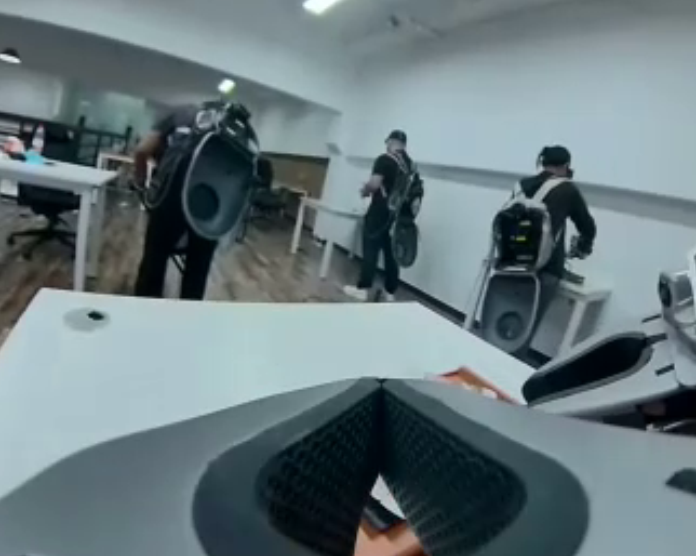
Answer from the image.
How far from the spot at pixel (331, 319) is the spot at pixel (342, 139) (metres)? Approximately 4.53 metres.
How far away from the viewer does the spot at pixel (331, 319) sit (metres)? Approximately 0.64 metres.
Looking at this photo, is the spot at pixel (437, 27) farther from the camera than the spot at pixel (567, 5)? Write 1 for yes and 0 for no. 1
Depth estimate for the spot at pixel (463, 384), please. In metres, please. Approximately 0.35 metres.
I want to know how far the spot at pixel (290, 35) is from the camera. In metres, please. Approximately 3.59 metres.
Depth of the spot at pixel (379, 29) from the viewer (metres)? Approximately 3.34 metres.
